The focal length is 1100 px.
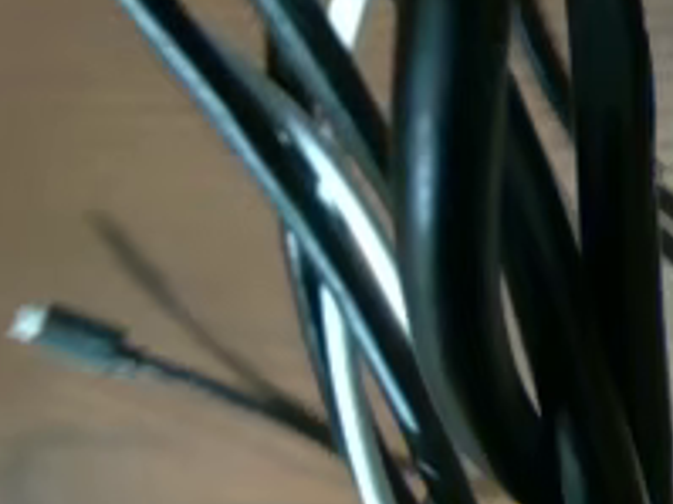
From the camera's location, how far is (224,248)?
0.892 ft

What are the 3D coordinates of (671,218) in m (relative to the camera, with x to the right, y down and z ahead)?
(0.055, -0.005, 0.175)

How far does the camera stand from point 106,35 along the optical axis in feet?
0.893

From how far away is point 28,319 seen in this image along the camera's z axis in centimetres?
35.8

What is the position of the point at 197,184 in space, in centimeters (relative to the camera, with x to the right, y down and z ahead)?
(-3.0, -1.6, 27.0)

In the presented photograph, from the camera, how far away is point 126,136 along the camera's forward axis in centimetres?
28.4

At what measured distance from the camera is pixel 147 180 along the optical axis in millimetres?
285

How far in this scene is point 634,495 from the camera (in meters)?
0.076

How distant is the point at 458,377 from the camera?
0.069m

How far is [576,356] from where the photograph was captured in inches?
3.02

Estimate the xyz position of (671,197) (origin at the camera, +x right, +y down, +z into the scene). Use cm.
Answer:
(5.4, -0.9, 17.3)

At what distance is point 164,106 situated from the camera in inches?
10.52
